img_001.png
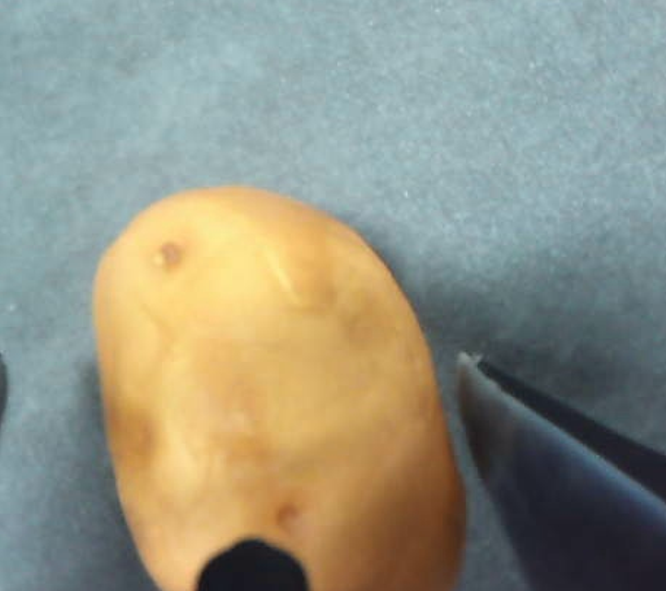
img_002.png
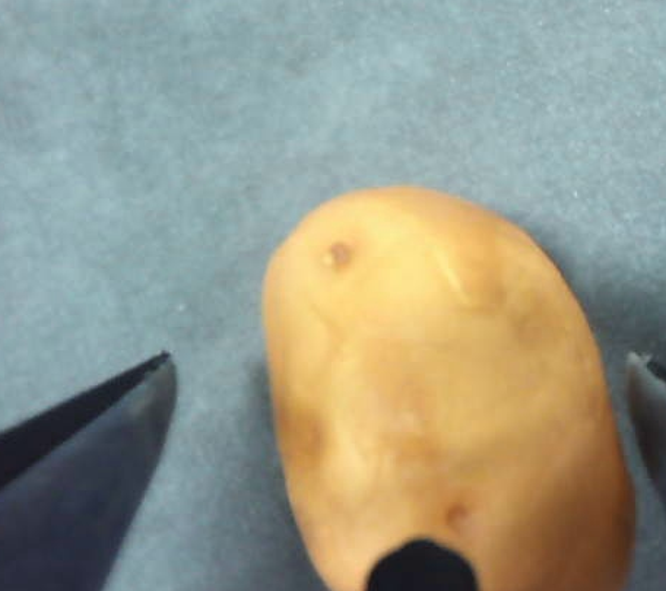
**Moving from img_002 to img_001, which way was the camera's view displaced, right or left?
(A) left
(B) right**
(B) right

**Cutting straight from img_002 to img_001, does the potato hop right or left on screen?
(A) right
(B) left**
(B) left

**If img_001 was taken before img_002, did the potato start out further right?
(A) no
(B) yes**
(A) no

